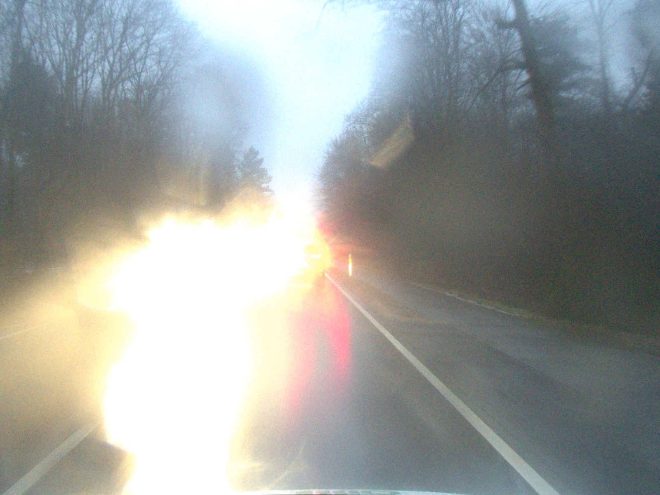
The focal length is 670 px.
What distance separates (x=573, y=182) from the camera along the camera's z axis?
22.4m

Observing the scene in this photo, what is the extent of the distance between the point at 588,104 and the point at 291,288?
38.3 feet

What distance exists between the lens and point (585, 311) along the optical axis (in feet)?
70.3

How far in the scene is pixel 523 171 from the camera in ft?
96.4

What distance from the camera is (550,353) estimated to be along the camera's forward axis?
1010 cm

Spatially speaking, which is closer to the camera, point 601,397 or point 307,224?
point 601,397

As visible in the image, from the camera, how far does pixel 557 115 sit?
77.0 ft

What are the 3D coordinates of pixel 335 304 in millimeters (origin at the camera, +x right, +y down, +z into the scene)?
(190, 1747, 21456)

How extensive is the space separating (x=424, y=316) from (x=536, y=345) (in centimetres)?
409

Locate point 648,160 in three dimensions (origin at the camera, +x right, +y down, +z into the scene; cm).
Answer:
(875, -227, 1849)

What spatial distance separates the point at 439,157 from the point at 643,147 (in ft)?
76.4

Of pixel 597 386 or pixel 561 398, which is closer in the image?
pixel 561 398

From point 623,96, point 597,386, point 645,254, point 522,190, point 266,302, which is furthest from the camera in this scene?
point 522,190

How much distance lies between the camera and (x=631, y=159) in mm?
18992

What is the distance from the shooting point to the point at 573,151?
2306 cm

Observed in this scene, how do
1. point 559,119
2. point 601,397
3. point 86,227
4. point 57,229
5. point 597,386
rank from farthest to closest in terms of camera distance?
point 86,227, point 57,229, point 559,119, point 597,386, point 601,397

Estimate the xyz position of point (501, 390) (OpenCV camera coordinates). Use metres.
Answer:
(1.84, 1.46, 7.21)

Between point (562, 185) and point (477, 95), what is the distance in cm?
713

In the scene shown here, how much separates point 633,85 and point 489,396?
1442cm

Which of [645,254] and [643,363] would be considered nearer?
[643,363]

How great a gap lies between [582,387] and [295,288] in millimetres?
14486

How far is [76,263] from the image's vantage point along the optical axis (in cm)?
4208

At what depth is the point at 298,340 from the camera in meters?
21.3
